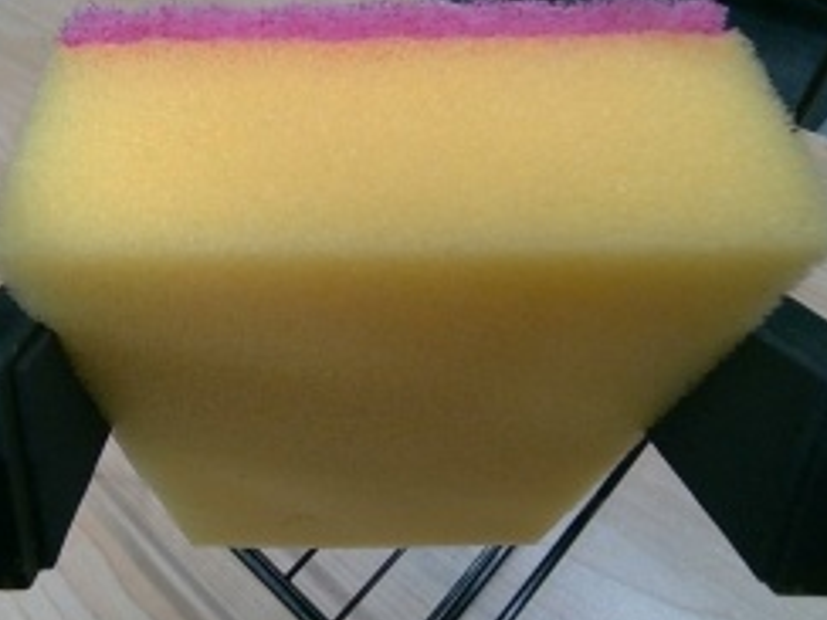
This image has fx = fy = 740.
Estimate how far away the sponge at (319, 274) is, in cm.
5.6
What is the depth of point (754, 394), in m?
0.073
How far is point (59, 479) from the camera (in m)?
0.075
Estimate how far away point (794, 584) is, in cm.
7.2
